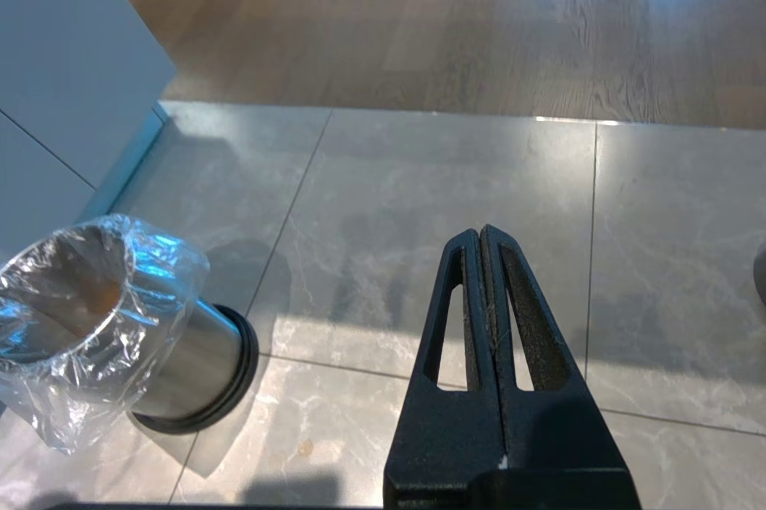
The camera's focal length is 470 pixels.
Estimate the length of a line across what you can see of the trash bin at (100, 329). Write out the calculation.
True span ≈ 33.3 cm
Edges: (42, 240), (167, 432)
Apparent span = sqrt((167 - 42)^2 + (432 - 240)^2) = 229 px
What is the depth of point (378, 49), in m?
1.151
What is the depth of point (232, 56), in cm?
120.3
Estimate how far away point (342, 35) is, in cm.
119.7
